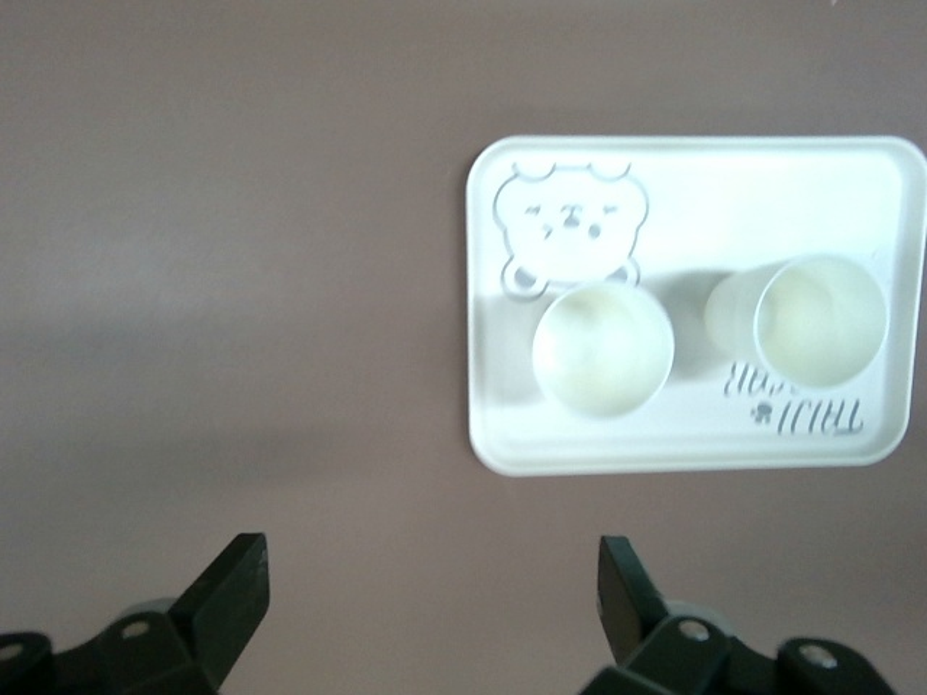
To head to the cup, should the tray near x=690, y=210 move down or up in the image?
down
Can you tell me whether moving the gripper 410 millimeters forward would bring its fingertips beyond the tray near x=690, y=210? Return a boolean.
true
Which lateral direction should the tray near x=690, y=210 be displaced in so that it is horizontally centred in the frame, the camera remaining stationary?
left
